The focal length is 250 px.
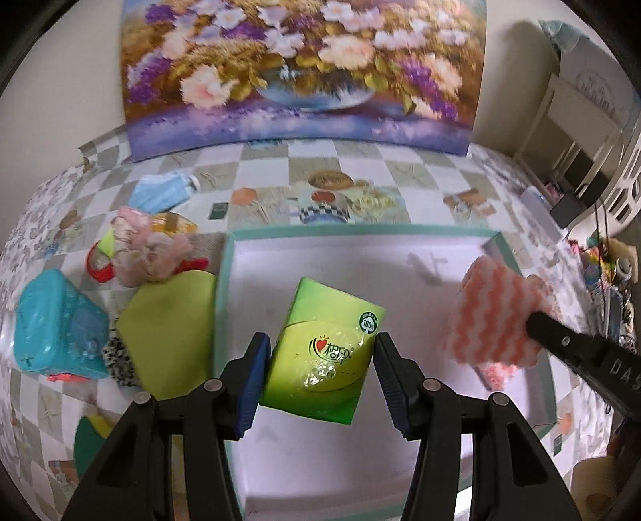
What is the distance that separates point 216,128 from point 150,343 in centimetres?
31.6

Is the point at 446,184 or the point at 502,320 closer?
the point at 502,320

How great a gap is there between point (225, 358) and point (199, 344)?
0.84 inches

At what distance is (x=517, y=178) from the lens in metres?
0.367

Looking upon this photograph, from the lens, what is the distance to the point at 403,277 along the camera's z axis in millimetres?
220

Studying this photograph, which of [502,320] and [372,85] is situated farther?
[372,85]

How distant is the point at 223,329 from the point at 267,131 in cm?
29.4

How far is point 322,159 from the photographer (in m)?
0.304

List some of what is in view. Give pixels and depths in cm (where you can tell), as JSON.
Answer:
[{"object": "teal wipes pack", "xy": [55, 325]}, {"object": "flower painting", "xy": [304, 72], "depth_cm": 25.6}, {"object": "green tissue pack", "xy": [324, 356], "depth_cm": 10.5}, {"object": "pink fluffy toy", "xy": [148, 252], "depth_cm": 16.3}, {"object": "yellow-green cloth", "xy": [172, 328], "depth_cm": 14.6}, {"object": "red ring", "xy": [100, 264]}]

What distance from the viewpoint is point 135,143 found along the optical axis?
10.86 inches

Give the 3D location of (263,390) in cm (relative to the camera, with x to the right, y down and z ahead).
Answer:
(-2.4, 5.0, 9.8)

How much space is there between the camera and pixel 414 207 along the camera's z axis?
0.271 m

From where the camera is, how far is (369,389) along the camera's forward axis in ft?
0.555

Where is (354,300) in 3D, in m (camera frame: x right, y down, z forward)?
(0.017, 0.012, 0.118)

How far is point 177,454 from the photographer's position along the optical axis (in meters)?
0.130

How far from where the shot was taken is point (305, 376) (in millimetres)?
101

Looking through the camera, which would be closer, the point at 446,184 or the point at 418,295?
the point at 418,295

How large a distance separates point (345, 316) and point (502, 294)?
0.338ft
